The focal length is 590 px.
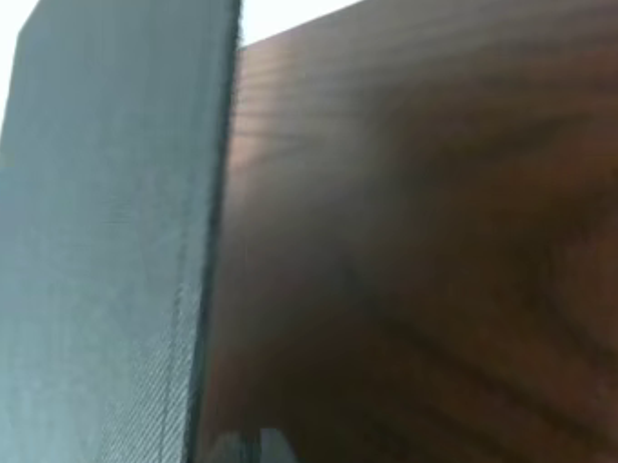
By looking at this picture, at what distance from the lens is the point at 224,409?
24.4 cm

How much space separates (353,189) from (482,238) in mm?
63

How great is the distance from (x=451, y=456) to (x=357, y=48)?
0.16 metres

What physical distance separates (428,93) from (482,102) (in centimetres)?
2.4

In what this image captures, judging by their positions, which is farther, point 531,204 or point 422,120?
point 422,120

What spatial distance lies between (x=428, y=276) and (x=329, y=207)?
0.06 metres

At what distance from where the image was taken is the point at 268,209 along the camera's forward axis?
0.873 ft

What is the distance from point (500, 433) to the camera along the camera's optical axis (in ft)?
0.49

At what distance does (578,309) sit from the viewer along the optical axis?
5.73 inches

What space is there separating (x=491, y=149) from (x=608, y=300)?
0.06m

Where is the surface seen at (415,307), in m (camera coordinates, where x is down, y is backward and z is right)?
(0.023, -0.183, 0.032)

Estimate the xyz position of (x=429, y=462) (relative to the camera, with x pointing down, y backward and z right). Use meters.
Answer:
(0.063, -0.162, 0.033)

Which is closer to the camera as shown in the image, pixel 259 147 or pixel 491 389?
pixel 491 389

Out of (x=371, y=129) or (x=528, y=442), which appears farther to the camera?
(x=371, y=129)

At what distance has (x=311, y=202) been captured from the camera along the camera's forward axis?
241 millimetres

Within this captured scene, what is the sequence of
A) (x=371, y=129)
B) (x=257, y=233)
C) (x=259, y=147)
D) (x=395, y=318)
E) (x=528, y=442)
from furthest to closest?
1. (x=259, y=147)
2. (x=257, y=233)
3. (x=371, y=129)
4. (x=395, y=318)
5. (x=528, y=442)

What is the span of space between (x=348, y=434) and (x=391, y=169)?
0.297ft

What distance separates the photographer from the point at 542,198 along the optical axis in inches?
6.39

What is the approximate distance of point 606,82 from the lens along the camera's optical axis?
15.9cm

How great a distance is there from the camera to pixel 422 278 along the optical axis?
0.607 ft

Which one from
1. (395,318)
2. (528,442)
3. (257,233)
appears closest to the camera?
(528,442)

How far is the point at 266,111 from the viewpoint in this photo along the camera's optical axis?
295mm

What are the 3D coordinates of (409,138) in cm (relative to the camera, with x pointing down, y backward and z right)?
(-3.1, -20.8, 3.4)
